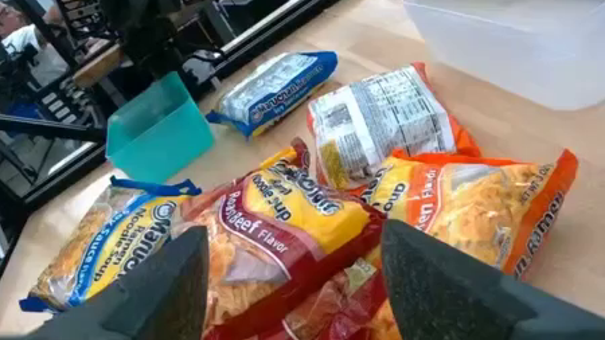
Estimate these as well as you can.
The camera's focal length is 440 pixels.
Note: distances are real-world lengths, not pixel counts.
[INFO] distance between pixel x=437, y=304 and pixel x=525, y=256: 15.4 centimeters.
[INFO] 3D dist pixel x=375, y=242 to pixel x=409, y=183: 4.8 centimeters.
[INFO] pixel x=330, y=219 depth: 23.4 centimeters.
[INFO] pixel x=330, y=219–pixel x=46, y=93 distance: 211.5 centimeters.
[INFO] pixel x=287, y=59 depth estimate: 53.3 centimeters.
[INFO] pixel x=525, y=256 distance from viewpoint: 21.2 centimeters.
